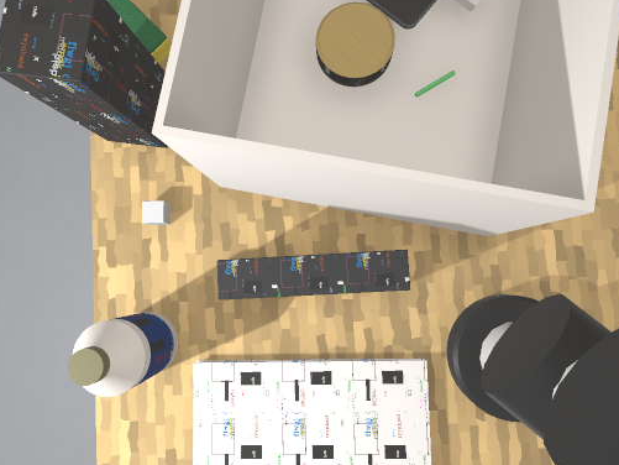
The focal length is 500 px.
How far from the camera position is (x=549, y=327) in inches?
14.31

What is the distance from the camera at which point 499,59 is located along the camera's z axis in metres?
0.561

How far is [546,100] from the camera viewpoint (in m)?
0.430

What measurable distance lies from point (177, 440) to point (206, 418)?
0.153 feet

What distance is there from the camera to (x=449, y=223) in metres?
0.506

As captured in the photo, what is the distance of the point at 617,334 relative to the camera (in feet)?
0.933

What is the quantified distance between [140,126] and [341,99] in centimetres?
22.1

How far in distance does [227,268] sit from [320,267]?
86 millimetres

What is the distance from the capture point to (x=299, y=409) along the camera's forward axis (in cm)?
52.9

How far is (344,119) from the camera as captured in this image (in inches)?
22.16

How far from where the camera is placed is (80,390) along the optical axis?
1418mm

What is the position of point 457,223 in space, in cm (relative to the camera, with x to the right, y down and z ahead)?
(14.5, -0.9, 49.4)

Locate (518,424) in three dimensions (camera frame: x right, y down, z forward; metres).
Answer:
(0.217, 0.200, 0.533)

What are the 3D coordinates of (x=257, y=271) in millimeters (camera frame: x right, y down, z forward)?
(-48, 36, 468)

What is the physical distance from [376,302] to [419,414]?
121mm

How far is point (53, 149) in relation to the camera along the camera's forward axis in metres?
1.478
